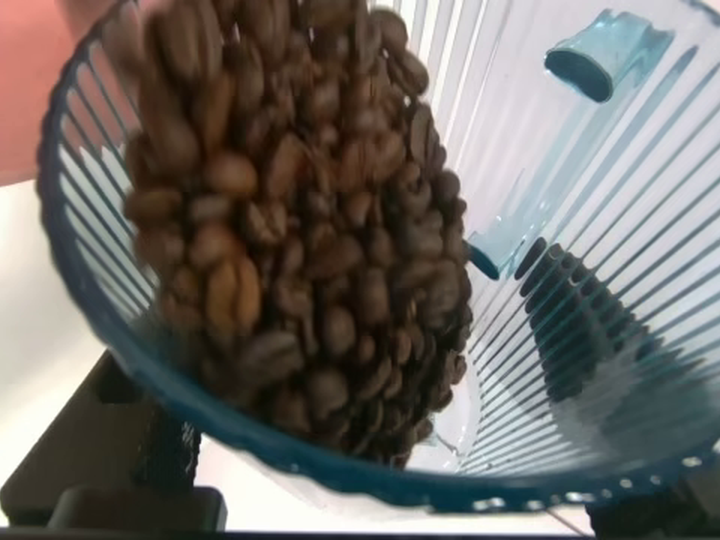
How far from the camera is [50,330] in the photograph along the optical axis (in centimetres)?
22.3

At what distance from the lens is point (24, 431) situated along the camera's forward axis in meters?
0.24

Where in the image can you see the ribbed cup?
(582,285)

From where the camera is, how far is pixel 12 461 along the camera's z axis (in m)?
0.25

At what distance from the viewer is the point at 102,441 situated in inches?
2.75

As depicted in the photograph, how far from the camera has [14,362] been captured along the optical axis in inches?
8.44

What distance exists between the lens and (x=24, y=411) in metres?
0.24

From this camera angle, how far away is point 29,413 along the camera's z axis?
23.9 cm
